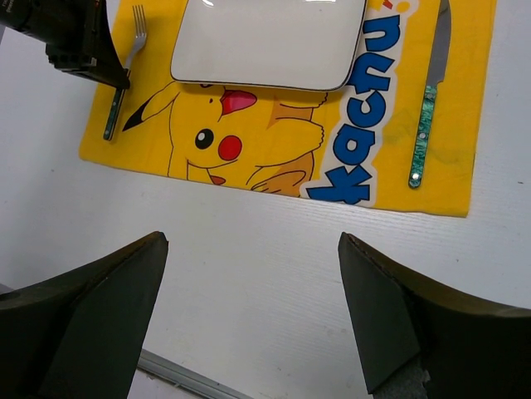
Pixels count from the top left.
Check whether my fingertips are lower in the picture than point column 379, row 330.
no
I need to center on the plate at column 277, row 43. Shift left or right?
right
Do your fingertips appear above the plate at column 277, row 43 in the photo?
no
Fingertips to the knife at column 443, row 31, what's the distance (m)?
0.367
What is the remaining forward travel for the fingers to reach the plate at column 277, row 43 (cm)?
34.4
